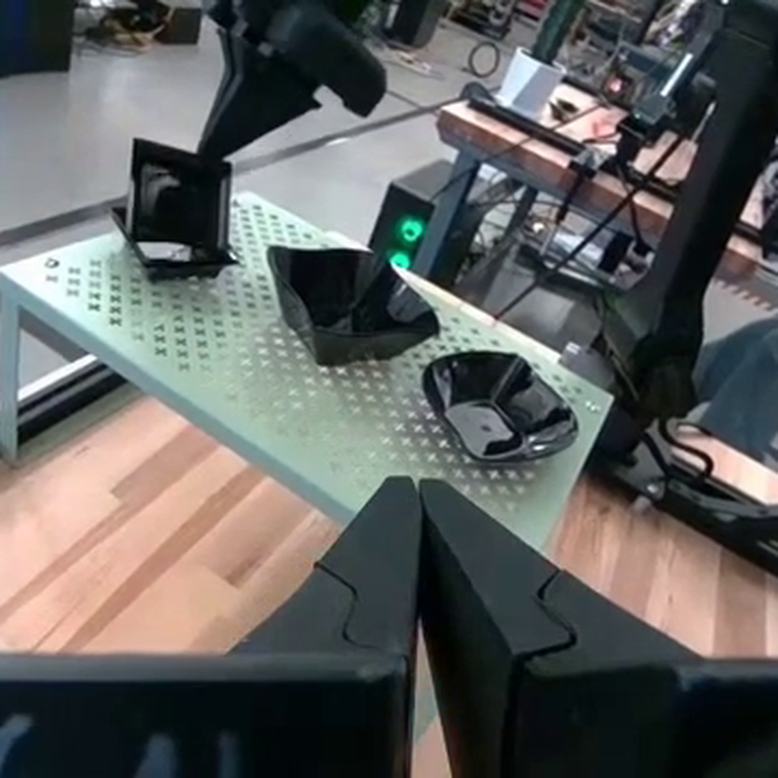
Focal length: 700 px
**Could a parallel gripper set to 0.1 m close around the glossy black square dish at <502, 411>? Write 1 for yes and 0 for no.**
1

